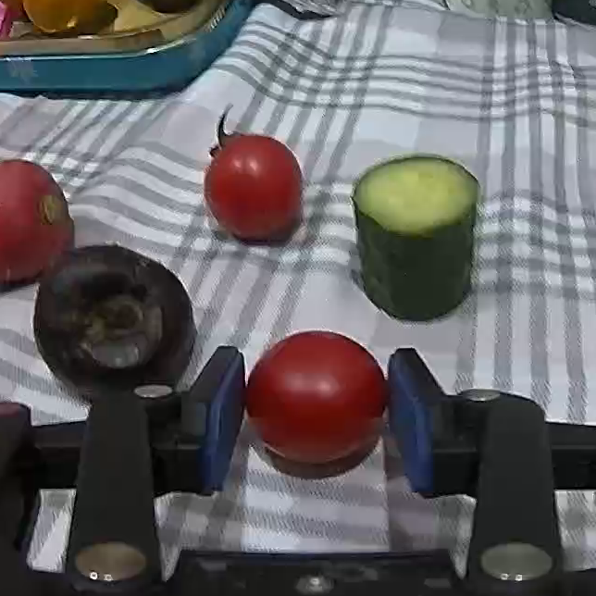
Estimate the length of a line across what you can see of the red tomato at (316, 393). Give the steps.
True size ≈ 2.7 cm
Edges: (316, 331), (316, 464)
Size in the image = 464 - 331 = 133 px
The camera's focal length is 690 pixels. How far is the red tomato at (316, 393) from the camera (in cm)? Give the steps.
Depth = focal length × true size / size in the image = 690 × 2.7 / 133 = 14.0 cm
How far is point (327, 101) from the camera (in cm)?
30.1
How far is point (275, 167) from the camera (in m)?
0.225
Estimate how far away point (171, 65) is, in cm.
30.5
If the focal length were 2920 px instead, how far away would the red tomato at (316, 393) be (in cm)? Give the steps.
Depth = focal length × true size / size in the image = 2920 × 2.7 / 133 = 59.3 cm
